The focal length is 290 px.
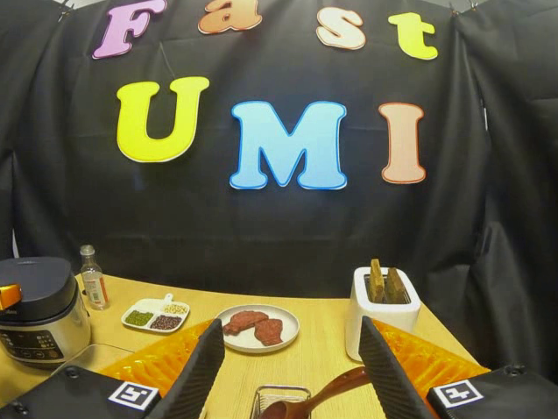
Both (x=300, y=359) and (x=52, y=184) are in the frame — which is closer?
(x=300, y=359)

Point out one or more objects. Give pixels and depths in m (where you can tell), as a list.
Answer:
- cooker [35,305]
- small bottle [90,279]: 0.591 m

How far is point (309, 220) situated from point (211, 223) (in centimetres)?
31.1

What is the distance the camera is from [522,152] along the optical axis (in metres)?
0.611

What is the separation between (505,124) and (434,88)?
1.015 feet

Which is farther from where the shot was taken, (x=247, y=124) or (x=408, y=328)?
(x=247, y=124)

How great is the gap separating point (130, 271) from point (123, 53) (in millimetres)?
920

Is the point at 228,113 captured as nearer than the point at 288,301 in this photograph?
No

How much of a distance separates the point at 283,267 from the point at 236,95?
0.652 m

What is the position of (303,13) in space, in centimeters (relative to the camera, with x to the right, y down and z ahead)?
(8.2, -83.1, 80.7)

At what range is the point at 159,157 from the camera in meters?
0.827

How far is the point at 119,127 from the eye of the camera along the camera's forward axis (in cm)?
80.3

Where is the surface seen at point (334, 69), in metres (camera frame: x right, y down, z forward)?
(0.182, -0.536, 0.830)

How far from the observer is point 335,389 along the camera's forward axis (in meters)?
0.231

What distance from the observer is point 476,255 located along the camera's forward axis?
813mm

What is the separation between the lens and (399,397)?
73 mm

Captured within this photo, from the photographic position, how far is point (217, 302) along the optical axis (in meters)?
0.738

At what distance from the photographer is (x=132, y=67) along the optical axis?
791 millimetres
